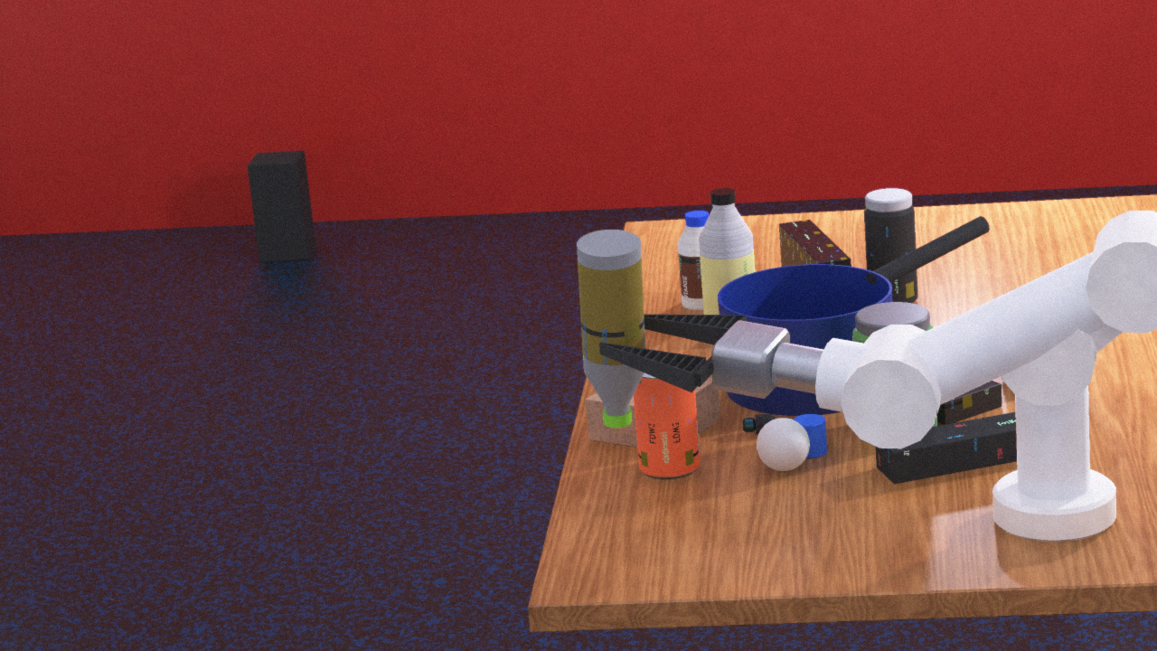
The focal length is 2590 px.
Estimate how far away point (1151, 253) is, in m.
2.426
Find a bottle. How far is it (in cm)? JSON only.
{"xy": [611, 316], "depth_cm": 260.1}
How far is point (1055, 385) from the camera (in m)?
2.493
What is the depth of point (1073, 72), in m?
5.655
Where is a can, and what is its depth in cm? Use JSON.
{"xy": [665, 429], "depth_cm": 274.9}
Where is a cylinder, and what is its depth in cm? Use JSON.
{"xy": [814, 433], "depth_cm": 278.4}
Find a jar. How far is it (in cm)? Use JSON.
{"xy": [891, 236], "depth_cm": 319.7}
